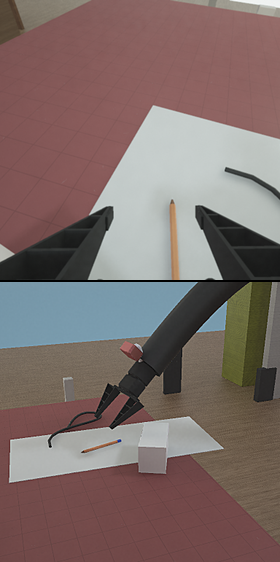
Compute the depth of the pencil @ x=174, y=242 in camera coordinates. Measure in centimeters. I'd estimate 20.8 cm.
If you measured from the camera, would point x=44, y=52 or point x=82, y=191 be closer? Point x=82, y=191 is in front.
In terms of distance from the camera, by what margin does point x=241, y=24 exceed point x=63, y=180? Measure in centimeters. About 43.1 cm.
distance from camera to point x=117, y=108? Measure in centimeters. Around 36.5 cm.
